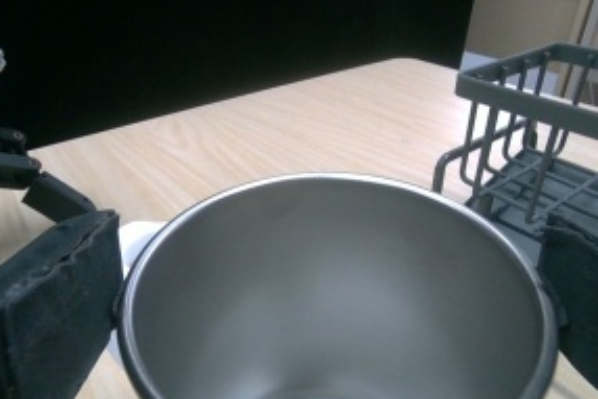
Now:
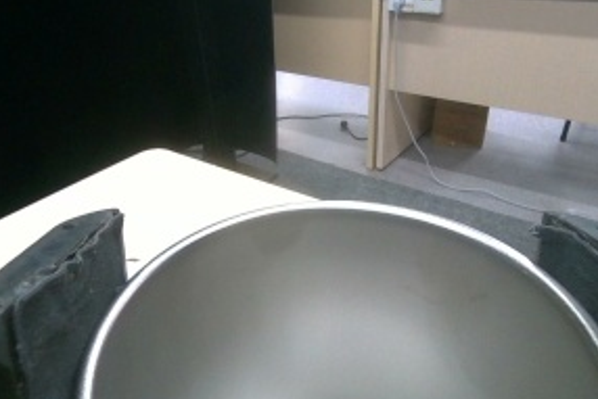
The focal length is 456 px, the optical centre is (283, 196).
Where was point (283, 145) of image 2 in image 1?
hidden
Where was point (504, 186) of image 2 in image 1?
out of view
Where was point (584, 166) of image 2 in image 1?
out of view
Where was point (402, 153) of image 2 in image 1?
hidden
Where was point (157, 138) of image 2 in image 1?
hidden
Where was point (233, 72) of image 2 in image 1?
[420, 36]
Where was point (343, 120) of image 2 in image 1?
hidden
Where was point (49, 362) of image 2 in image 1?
on the gripper
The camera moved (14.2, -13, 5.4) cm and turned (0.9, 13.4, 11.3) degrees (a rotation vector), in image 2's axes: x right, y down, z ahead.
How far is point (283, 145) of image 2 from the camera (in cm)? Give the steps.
Same point in image 1: hidden, so can't triangulate
Depth by eye ≈ 201.8 cm
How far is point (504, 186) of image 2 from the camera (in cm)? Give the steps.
Same point in image 1: out of view, so can't triangulate
Depth by eye ≈ 163.7 cm
